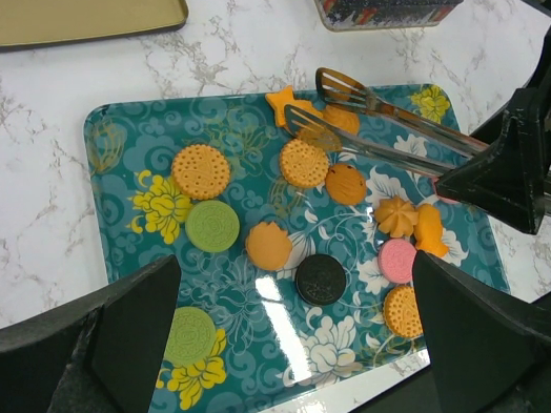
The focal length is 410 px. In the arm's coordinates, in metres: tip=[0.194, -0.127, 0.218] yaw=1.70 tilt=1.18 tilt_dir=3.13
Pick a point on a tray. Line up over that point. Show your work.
Tray: at (135, 138)
Where the gripper would land: (212, 300)
Error right in the picture ≈ -0.072 m
Error up in the picture ≈ 0.132 m
Picture right, in the arm's axes = (cos(yaw), sin(yaw)) = (cos(1.70), sin(1.70)) = (-0.129, 0.992)
Picture up, in the arm's axes = (-sin(yaw), cos(yaw)) = (-0.992, -0.129)
Move = error right × picture right + error up × picture up = -0.072 × (-0.129, 0.992) + 0.132 × (-0.992, -0.129) = (-0.122, -0.088) m
Goal = tip + move = (0.194, -0.127) + (-0.122, -0.088) = (0.072, -0.215) m
Distance to move = √((-0.122)² + (-0.088)²) = 0.150 m
Lined up to begin with (within 0.02 m)? 0.150 ≥ 0.02, so no
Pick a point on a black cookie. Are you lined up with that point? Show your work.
Black cookie: at (322, 279)
Where the gripper would land: (212, 300)
Error right in the picture ≈ 0.092 m
Error up in the picture ≈ 0.020 m
Picture right, in the arm's axes = (cos(yaw), sin(yaw)) = (cos(1.70), sin(1.70)) = (-0.129, 0.992)
Picture up, in the arm's axes = (-sin(yaw), cos(yaw)) = (-0.992, -0.129)
Move = error right × picture right + error up × picture up = 0.092 × (-0.129, 0.992) + 0.020 × (-0.992, -0.129) = (-0.032, 0.089) m
Goal = tip + move = (0.194, -0.127) + (-0.032, 0.089) = (0.162, -0.038) m
Distance to move = √((-0.032)² + 0.089²) = 0.095 m
Lined up (within 0.02 m)? 0.095 ≥ 0.02, so no
